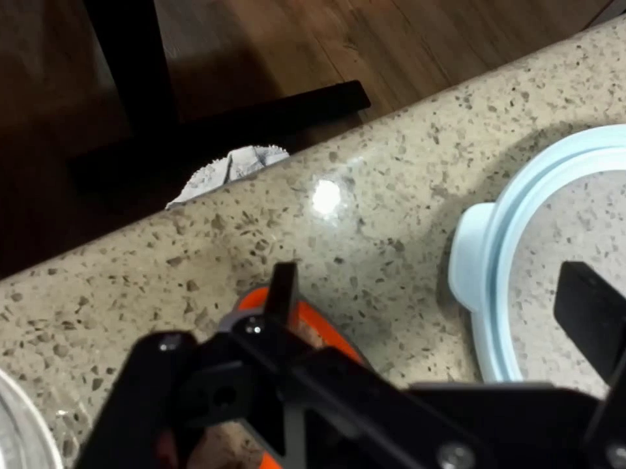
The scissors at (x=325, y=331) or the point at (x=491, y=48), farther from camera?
The point at (x=491, y=48).
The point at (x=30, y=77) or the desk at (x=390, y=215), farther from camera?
The point at (x=30, y=77).
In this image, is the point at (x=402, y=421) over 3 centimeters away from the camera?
Yep.
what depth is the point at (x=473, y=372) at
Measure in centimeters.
18.3 centimeters.
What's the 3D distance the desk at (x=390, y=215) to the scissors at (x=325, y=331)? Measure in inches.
2.3 inches.
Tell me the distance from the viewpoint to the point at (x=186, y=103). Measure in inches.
44.8 inches.
